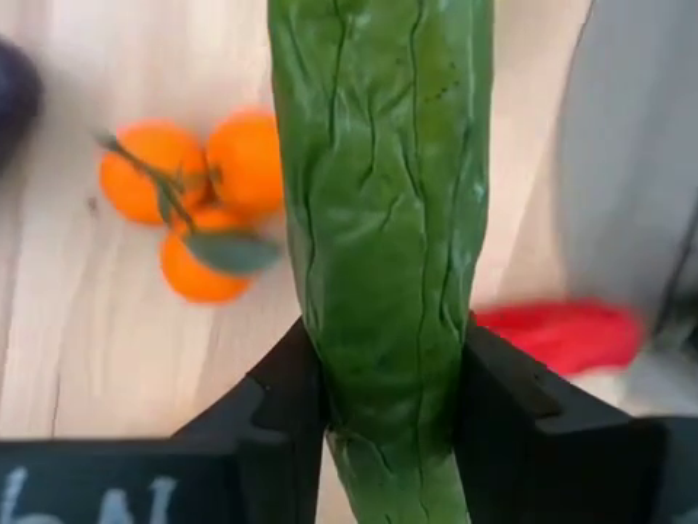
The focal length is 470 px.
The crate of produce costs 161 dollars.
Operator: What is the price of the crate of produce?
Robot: The crate of produce costs 161 dollars.
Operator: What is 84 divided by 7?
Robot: It is 12.
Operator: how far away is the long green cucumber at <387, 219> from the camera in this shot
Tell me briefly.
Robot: Approximately 6.8 centimetres.
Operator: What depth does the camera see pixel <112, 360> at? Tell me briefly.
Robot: Roughly 22.6 centimetres.
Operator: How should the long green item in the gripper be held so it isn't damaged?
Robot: Hold it with a gentle, steady grip so that it is neither squashed nor dropped.
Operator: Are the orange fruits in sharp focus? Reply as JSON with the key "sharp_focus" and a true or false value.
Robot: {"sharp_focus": false}
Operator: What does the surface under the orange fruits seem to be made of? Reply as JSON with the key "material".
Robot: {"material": "wood"}
